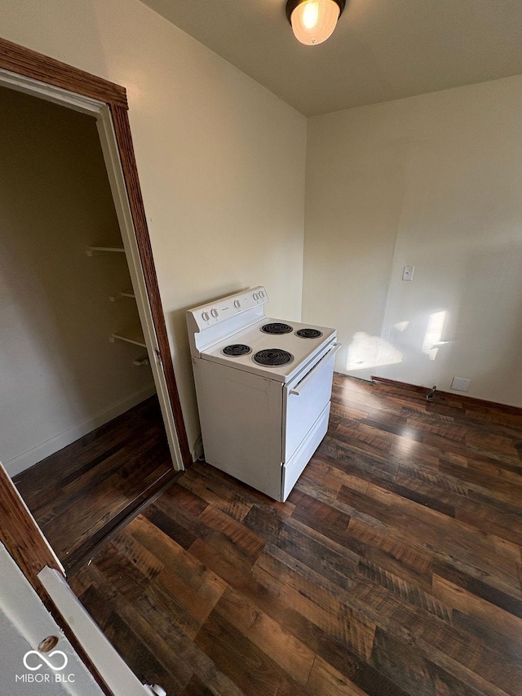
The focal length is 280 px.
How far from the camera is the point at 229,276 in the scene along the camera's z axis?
192cm

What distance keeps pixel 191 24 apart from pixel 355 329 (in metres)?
2.38

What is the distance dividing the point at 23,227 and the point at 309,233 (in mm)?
2225

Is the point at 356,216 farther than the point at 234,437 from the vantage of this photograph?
Yes

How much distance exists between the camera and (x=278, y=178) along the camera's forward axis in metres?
2.21

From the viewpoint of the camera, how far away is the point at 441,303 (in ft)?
7.70

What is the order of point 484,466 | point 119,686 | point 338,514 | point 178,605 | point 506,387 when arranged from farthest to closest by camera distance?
1. point 506,387
2. point 484,466
3. point 338,514
4. point 178,605
5. point 119,686

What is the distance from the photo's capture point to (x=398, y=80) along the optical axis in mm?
1748

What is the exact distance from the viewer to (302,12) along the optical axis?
1105mm

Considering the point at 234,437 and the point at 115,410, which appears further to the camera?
the point at 115,410

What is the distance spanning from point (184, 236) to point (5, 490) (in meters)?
1.39

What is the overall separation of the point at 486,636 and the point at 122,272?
2958 millimetres

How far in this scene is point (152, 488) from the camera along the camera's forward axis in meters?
1.75

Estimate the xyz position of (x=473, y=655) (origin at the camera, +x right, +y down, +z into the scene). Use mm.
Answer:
(822, 1190, 1070)

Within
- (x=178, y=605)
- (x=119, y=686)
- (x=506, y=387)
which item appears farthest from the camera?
(x=506, y=387)

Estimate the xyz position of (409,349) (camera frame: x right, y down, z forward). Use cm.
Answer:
(140, 2, 260)

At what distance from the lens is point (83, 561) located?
137 centimetres

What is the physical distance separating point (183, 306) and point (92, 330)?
3.34 feet

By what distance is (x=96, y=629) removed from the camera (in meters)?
0.50

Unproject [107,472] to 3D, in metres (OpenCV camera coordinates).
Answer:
(-1.04, 0.85, 1.88)

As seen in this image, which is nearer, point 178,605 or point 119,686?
point 119,686

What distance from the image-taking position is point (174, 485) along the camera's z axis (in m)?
1.78

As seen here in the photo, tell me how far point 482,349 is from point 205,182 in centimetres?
248
